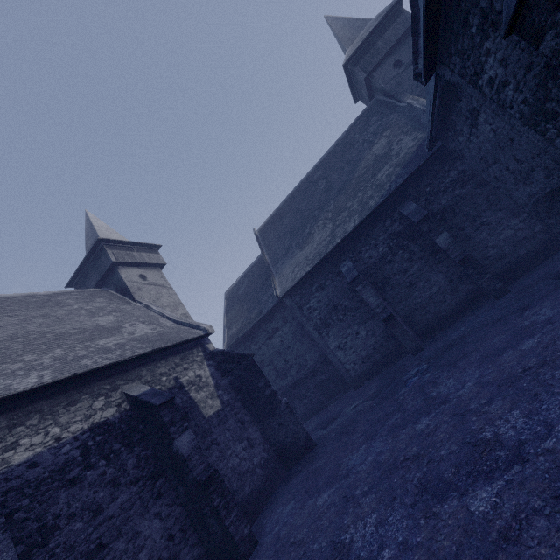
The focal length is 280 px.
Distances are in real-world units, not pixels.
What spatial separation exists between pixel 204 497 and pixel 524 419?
26.3ft

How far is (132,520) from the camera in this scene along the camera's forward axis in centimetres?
730

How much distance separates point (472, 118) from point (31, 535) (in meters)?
16.4

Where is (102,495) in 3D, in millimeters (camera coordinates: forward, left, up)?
(7230, 4576, -5570)

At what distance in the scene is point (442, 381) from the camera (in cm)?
877

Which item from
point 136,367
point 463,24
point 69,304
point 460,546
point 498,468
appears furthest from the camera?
point 69,304

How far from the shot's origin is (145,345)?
36.1ft

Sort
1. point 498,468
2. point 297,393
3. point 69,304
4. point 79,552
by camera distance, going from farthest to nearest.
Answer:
point 297,393 > point 69,304 > point 79,552 > point 498,468

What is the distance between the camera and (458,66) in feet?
22.4

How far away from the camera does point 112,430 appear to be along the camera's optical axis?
8.39 meters

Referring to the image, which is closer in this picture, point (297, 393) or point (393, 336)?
point (393, 336)

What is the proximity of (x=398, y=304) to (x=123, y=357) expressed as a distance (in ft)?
42.3

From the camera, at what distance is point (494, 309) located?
445 inches

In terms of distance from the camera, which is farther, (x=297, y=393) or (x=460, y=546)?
(x=297, y=393)

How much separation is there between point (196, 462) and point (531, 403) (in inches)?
331

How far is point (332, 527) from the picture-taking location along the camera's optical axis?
6102mm

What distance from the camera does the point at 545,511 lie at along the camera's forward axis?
3348 mm

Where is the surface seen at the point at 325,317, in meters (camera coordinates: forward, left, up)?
(16.69, -2.74, -2.22)

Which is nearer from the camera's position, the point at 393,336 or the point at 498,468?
the point at 498,468

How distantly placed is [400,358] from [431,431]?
8803mm

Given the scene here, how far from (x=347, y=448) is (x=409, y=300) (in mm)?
8308

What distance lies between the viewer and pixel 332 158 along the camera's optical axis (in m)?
19.4

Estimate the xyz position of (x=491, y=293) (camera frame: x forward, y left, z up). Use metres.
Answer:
(12.13, -9.16, -0.59)
